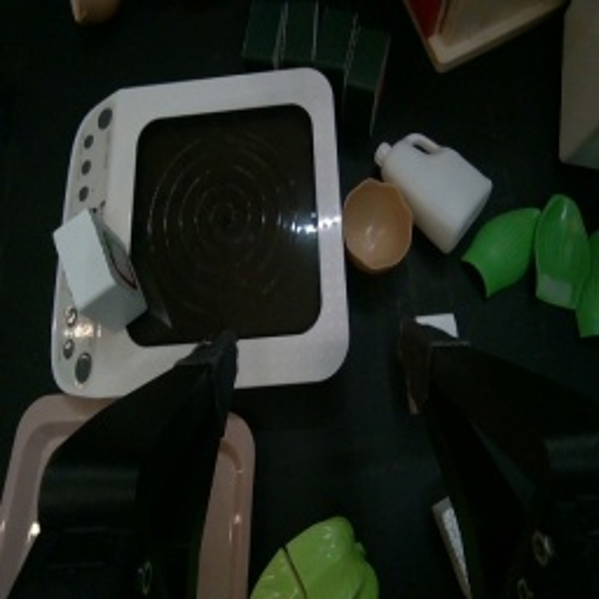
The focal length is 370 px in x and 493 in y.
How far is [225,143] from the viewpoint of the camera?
0.281 metres

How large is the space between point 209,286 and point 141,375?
6.3 centimetres

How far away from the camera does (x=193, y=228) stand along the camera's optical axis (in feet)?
0.881

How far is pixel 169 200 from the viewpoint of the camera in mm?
275

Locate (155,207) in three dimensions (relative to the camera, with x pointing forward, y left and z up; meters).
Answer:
(0.274, 0.109, 0.051)

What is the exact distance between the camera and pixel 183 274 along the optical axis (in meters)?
0.261

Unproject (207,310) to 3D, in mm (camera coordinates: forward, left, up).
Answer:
(254, 65, -6)

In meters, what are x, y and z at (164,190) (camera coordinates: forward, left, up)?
(0.277, 0.103, 0.061)

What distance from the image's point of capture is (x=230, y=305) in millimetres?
253

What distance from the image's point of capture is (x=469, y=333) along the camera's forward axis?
28.1 cm

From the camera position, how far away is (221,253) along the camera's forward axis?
0.859 ft

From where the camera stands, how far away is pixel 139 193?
276 mm

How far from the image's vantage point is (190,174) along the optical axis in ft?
0.914
